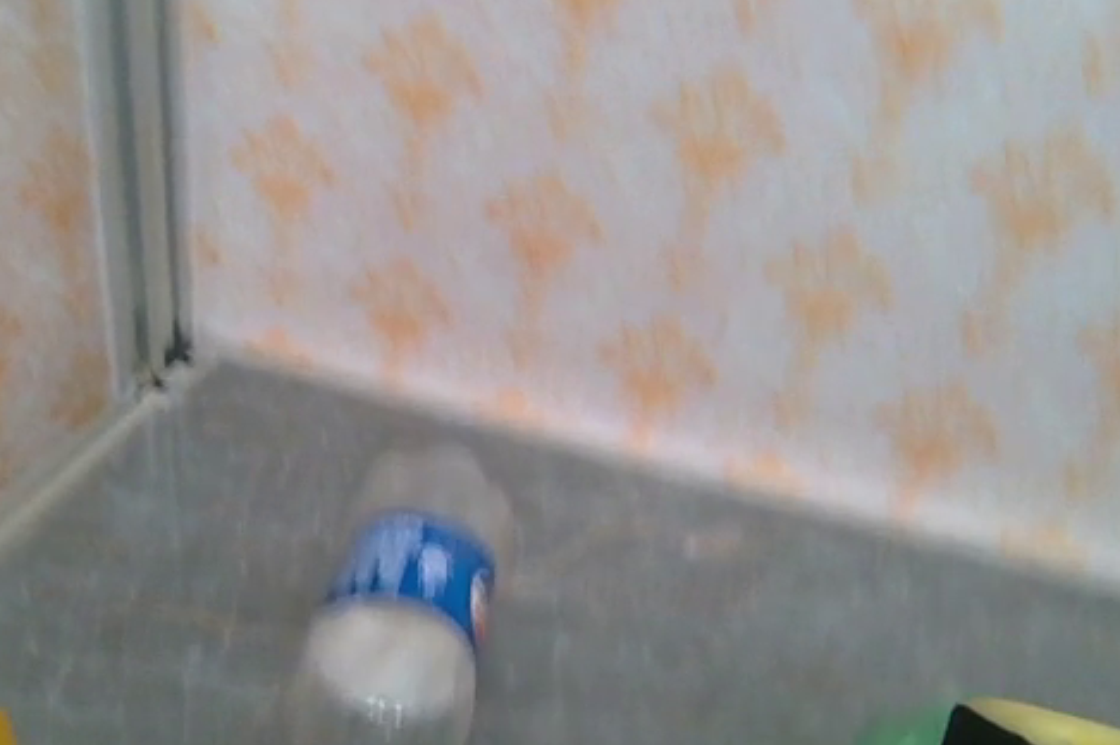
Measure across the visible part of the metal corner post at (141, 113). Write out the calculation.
Physical size ≈ 4.4 cm
Endpoints: (89, 116), (177, 111)
Apparent size = sqrt((177 - 89)^2 + (116 - 111)^2) = 88 px
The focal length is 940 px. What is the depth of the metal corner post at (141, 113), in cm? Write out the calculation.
Distance = focal length * physical size / apparent size = 940 * 4.4 / 88 = 47.0 cm
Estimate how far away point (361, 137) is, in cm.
47.9
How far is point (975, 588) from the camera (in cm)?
42.1
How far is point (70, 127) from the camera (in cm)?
45.7
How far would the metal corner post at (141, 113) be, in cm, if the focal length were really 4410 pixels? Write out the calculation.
Distance = focal length * physical size / apparent size = 4410 * 4.4 / 88 = 220.5 cm
